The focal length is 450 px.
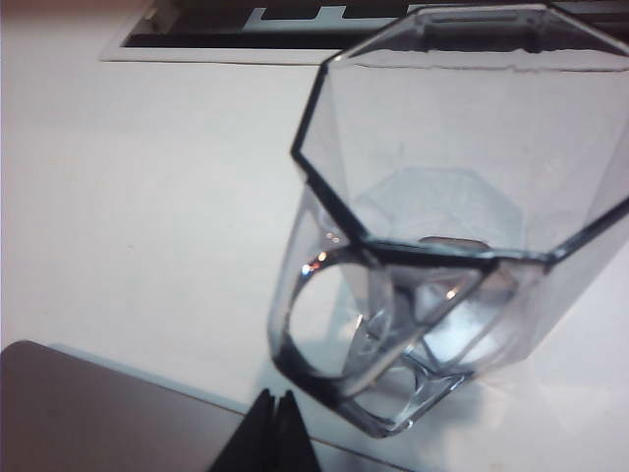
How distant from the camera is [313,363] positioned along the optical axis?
0.590ft

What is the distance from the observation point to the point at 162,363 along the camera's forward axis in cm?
19.4

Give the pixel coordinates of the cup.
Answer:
[432, 247]

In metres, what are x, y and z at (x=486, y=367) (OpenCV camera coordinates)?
(0.061, 0.049, 0.165)

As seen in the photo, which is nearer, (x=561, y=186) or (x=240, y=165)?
(x=561, y=186)

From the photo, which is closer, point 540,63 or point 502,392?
point 502,392

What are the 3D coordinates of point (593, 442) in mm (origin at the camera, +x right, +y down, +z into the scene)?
(89, 68, 146)

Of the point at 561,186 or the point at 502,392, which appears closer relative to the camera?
the point at 502,392

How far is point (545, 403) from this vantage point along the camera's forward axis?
0.510ft

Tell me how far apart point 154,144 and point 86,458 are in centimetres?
17.9

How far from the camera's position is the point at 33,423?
16.7 centimetres

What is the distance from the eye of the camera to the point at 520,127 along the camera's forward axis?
0.224 metres

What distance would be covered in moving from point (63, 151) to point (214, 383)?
0.196m

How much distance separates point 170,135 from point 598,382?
0.250 metres

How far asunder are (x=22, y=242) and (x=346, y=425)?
0.682 ft

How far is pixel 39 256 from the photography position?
0.795 ft

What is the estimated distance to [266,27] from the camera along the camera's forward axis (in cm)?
31.9

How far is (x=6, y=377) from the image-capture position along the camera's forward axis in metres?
0.180
